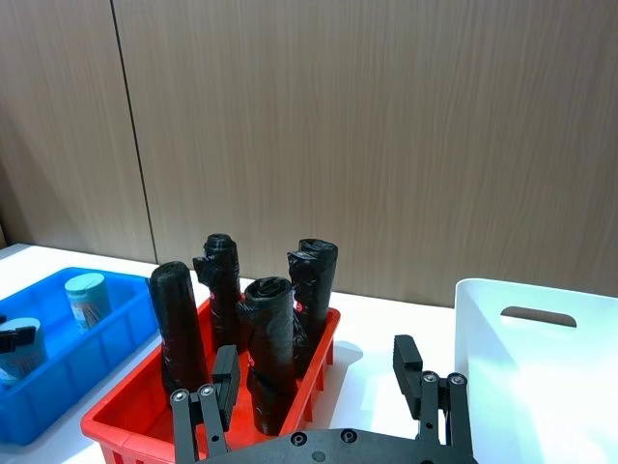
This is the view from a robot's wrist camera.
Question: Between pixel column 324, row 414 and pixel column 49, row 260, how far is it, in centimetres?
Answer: That's roughly 67.6 centimetres.

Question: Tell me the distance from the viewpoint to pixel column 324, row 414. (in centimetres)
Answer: That's 41.9 centimetres.

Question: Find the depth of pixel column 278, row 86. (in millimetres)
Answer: 568 millimetres from the camera.

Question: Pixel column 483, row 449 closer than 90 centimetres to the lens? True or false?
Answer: true

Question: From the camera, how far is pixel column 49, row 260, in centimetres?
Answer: 78.1 centimetres or so.

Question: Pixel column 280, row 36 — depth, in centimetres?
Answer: About 54.1 centimetres from the camera.

